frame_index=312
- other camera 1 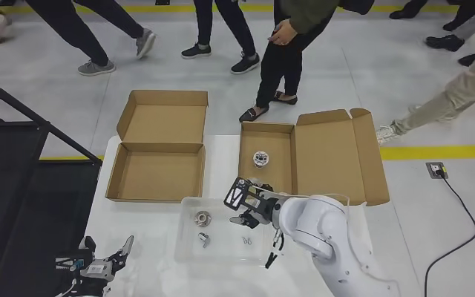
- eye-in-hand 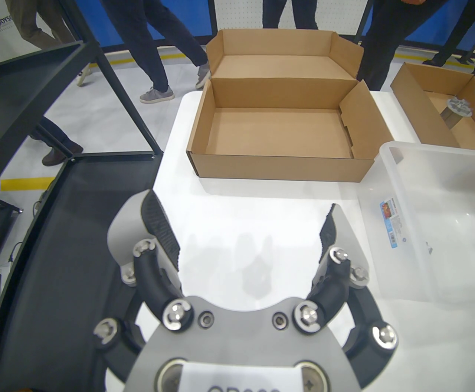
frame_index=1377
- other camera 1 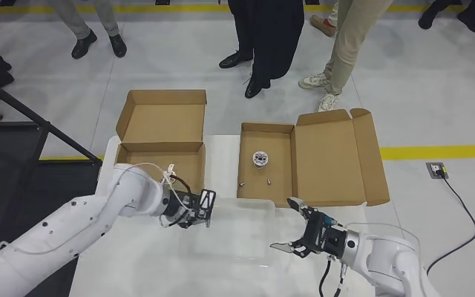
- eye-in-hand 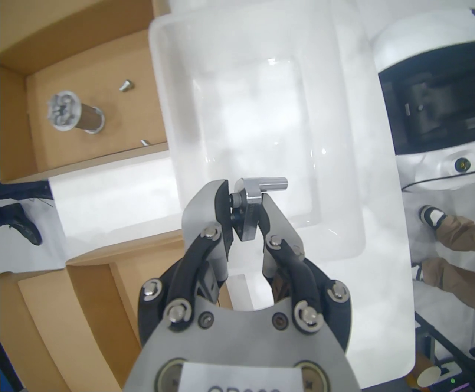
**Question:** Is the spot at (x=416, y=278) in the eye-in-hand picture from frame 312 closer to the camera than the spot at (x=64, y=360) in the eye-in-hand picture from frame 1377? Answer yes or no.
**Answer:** yes

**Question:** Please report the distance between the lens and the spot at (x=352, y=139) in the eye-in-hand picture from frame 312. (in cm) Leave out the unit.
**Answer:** 34.2

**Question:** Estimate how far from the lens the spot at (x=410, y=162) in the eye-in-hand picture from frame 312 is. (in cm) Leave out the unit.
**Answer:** 24.6

